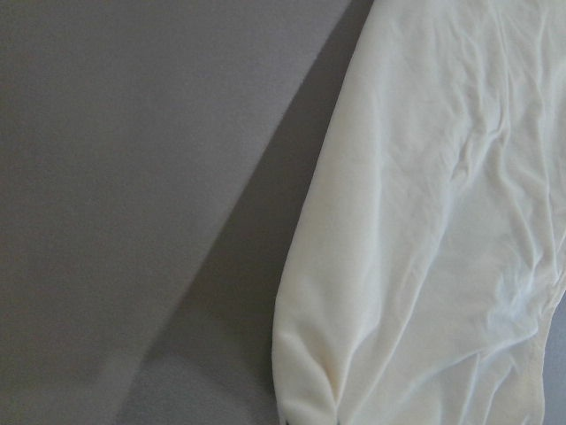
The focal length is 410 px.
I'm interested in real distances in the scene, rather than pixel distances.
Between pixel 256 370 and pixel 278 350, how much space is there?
16 millimetres

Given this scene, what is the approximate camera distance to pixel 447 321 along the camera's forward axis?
24.6 centimetres

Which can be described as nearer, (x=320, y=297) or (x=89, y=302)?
(x=89, y=302)

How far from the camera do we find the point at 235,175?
0.174m

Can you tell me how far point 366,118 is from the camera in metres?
0.196

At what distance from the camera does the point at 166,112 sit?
15.6 cm

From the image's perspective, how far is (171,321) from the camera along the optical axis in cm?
16.0

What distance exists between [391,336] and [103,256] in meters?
0.148

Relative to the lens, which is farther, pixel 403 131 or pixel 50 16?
pixel 403 131

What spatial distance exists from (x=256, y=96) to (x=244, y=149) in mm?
24

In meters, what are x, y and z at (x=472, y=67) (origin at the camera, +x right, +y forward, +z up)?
(0.115, 0.249, 0.089)

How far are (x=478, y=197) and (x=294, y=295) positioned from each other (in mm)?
157

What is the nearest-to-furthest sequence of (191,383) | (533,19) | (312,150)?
(191,383) → (312,150) → (533,19)

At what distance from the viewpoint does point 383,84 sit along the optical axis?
0.664ft

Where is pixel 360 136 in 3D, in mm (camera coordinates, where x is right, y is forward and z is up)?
(36, 195, 37)

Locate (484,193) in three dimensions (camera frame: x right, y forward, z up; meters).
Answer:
(0.131, 0.269, 0.014)

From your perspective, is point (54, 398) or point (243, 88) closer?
point (54, 398)

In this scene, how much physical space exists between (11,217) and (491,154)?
266 mm

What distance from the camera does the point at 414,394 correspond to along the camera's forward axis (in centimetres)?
23.2

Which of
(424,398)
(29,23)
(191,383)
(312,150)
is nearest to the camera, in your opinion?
(29,23)

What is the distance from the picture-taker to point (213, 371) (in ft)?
0.562

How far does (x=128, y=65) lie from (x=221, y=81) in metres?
0.037

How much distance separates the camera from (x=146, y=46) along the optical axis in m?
0.151
